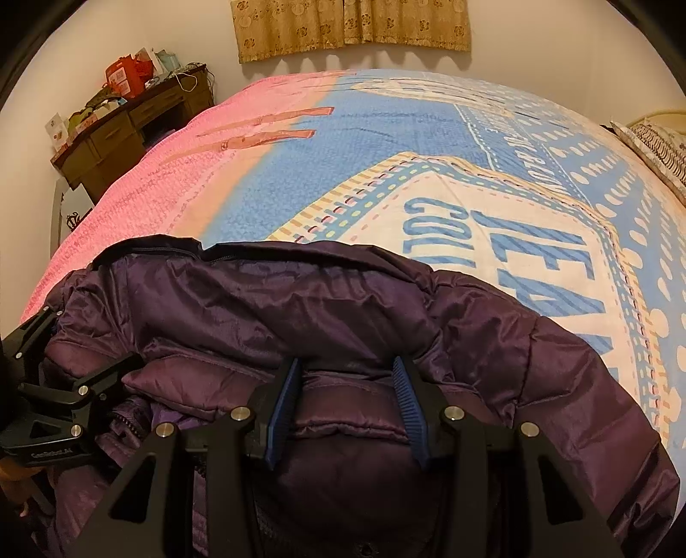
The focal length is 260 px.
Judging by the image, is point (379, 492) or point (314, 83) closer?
point (379, 492)

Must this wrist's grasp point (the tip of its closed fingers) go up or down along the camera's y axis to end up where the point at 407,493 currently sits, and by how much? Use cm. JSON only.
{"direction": "down", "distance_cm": 3.6}

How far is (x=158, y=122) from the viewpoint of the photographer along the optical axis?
112.9 centimetres

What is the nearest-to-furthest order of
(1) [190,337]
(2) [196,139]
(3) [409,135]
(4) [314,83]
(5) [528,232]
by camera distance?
1. (1) [190,337]
2. (5) [528,232]
3. (3) [409,135]
4. (2) [196,139]
5. (4) [314,83]

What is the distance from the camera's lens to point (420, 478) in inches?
2.96

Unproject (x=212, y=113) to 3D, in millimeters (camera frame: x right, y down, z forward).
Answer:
(-348, -474, 497)

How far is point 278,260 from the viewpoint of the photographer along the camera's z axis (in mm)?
132

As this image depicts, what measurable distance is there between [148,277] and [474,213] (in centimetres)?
22.5

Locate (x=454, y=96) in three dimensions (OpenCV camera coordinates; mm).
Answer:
(226, -413, 398)

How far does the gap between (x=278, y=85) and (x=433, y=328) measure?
2.724 feet

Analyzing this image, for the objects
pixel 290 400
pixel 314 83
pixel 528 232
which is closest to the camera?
pixel 290 400

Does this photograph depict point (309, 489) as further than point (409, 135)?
No

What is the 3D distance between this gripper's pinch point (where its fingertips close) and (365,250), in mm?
60

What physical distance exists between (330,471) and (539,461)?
7.1 cm

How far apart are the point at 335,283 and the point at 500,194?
0.17 meters

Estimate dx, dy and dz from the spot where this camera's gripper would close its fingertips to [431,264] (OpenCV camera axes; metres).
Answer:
(0.049, -0.054, 0.018)

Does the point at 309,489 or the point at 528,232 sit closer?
the point at 309,489

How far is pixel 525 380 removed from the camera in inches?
3.51

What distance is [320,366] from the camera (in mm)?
113

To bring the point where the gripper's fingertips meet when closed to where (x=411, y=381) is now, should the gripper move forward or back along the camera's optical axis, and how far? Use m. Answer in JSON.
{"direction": "back", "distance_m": 0.039}

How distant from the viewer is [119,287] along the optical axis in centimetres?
12.4

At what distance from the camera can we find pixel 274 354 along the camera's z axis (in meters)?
0.11

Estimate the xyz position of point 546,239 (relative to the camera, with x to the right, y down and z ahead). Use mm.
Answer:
(152, -42, 154)

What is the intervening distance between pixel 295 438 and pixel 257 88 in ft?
3.00

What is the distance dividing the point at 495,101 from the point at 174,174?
2.170 feet

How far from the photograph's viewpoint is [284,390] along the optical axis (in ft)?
0.29

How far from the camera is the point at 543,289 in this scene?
0.430 feet
